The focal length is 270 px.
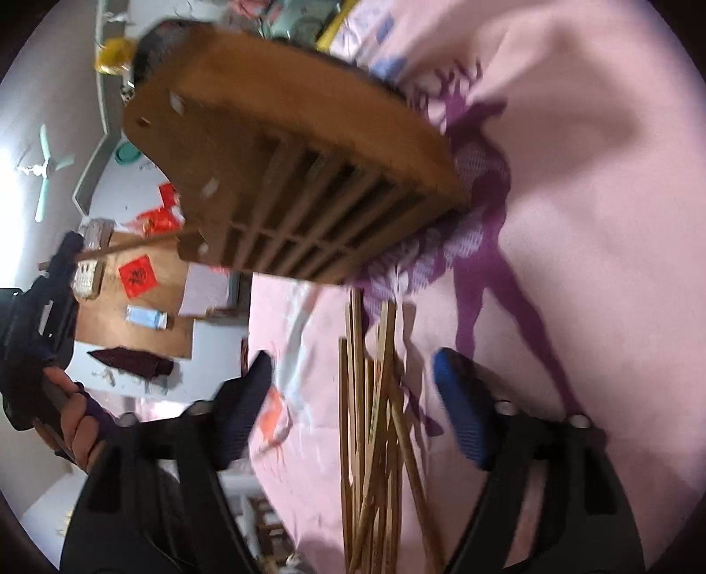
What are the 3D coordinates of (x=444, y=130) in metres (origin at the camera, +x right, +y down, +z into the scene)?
(0.049, -0.081, 0.123)

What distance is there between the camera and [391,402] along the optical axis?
0.131 m

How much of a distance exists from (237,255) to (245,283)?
197.8 centimetres

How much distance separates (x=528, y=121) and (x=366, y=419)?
6.85 inches

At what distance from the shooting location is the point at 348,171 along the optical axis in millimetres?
92

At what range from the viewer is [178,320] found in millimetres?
2030

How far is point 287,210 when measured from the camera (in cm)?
11.3

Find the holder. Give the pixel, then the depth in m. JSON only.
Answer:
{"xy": [283, 177], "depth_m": 0.092}

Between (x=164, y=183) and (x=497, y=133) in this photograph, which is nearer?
(x=497, y=133)

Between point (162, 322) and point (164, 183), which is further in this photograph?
point (164, 183)

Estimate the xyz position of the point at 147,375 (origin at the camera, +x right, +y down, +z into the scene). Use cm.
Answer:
(-173.5, 78.3, 170.0)

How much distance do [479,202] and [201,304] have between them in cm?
234.9

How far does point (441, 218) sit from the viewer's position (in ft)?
0.389

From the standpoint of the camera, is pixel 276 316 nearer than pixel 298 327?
No

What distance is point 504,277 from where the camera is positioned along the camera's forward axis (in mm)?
87

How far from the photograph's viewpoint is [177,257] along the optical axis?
2.152 m

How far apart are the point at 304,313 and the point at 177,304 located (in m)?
2.370

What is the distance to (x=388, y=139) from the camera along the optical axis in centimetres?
9.2
